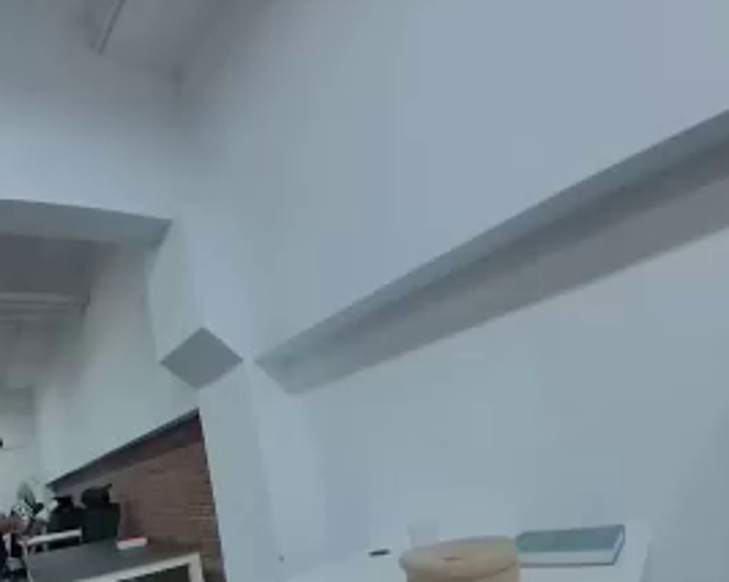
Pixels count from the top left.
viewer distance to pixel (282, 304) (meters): 1.41
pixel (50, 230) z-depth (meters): 1.36
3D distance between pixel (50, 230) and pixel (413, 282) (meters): 1.36
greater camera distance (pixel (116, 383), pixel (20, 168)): pixel (116, 383)
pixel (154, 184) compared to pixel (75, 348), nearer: pixel (154, 184)
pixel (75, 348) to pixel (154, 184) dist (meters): 2.80
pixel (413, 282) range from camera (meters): 1.20
